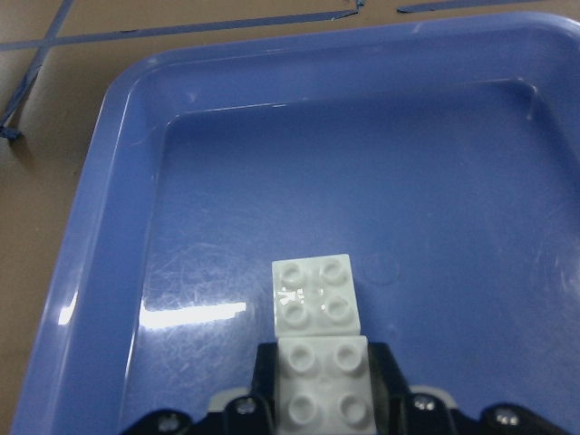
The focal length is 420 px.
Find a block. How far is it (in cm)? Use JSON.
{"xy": [314, 299], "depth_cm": 16.2}
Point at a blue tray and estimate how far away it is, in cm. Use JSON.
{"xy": [413, 149], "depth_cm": 22.7}
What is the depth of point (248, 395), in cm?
11.9
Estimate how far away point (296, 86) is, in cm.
25.1
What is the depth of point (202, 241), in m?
0.206
